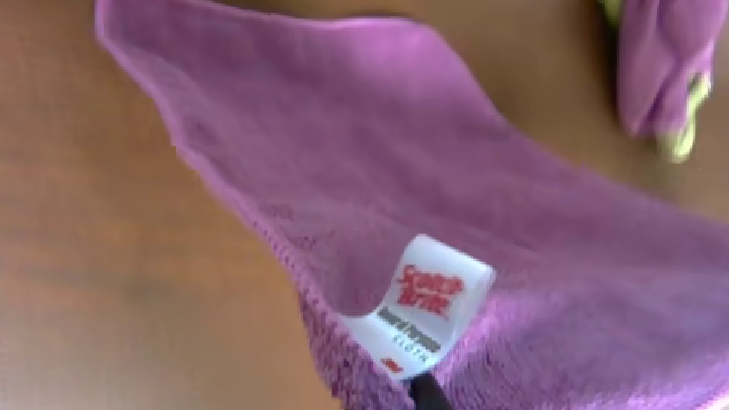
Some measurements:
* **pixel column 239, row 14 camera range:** 0.262 m.
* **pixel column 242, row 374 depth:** 0.268 m.
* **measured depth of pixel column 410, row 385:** 0.084 m.
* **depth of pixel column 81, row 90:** 0.228 m.
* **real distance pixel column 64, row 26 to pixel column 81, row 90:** 0.028 m.
